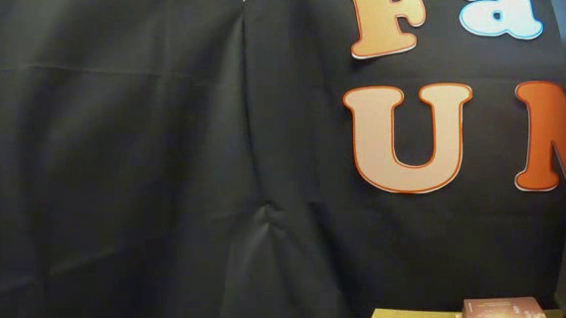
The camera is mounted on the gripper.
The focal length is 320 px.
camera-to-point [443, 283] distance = 73.2 cm
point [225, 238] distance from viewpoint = 75.6 cm
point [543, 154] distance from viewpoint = 59.1 cm
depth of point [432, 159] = 74.4 cm
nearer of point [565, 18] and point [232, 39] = point [565, 18]
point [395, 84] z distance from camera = 78.7 cm
